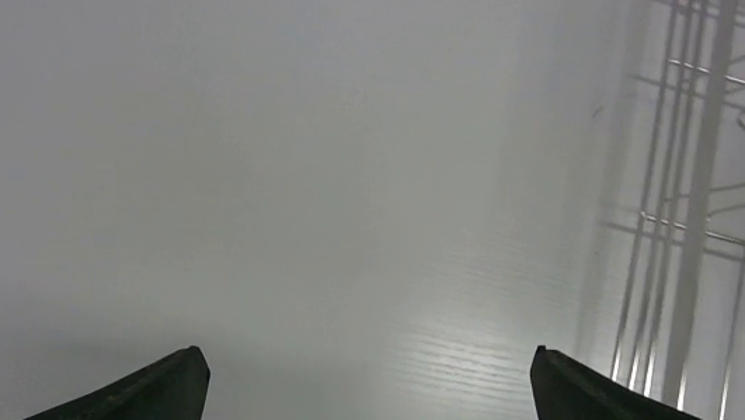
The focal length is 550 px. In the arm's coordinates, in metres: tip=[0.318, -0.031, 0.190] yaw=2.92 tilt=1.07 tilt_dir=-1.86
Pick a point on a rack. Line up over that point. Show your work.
Rack: at (730, 273)
Going straight down, the gripper lands at: (343, 383)
Error right in the image ≈ 0.253 m
Error up in the image ≈ 0.069 m
Image right, in the arm's axes = (cos(yaw), sin(yaw)) = (cos(2.92), sin(2.92)) = (-0.976, 0.220)
Image up, in the arm's axes = (-sin(yaw), cos(yaw)) = (-0.220, -0.976)
Move = error right · image right + error up · image up = 0.253 · (-0.976, 0.220) + 0.069 · (-0.220, -0.976) = (-0.262, -0.012) m
Target = tip + move = (0.318, -0.031) + (-0.262, -0.012) = (0.056, -0.043) m
Distance to move = √((-0.262)² + (-0.012)²) = 0.262 m
Lined up before the move (within 0.02 m)? 0.262 ≥ 0.02, so no
